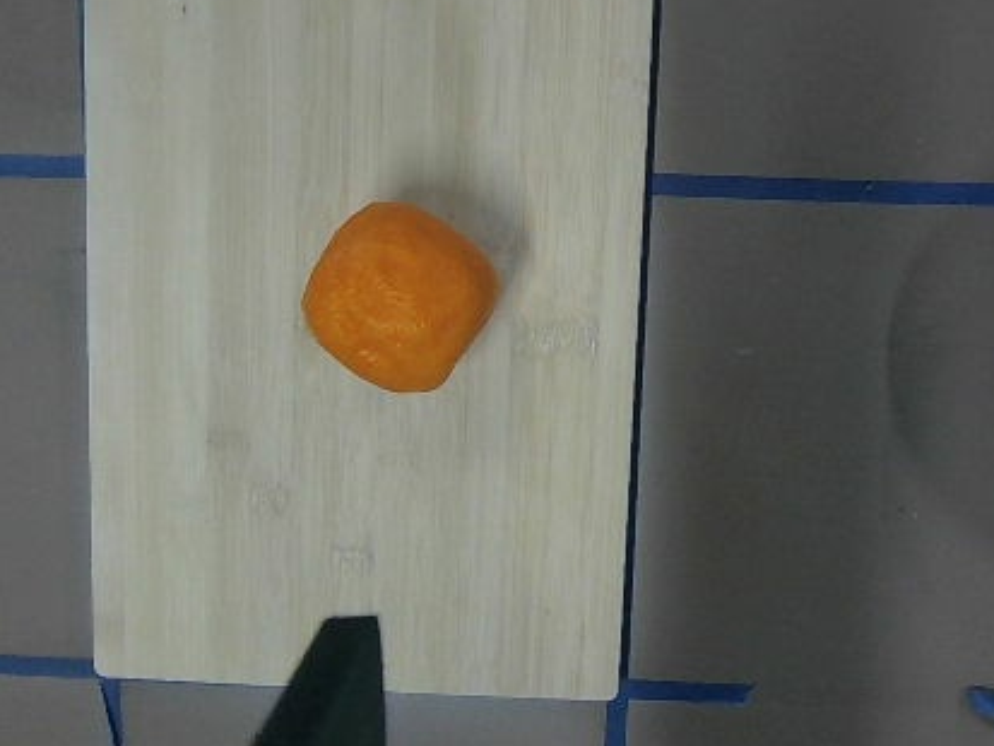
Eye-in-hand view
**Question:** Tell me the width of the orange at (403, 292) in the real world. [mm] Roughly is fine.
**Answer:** 67 mm.

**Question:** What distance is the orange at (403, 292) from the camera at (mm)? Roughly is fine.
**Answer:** 429 mm.

